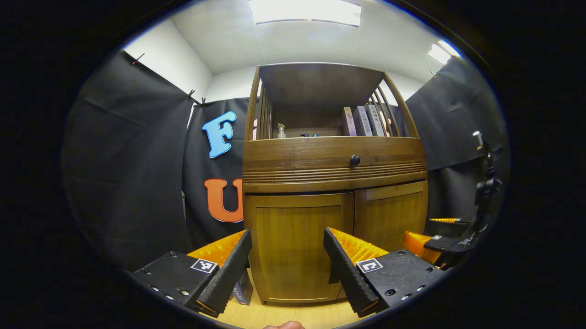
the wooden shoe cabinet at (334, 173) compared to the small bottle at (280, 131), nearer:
The wooden shoe cabinet.
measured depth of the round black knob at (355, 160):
33 cm.
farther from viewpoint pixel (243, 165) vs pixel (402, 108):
Pixel (402, 108).
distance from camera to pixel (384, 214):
31 cm.
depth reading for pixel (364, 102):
71 cm.
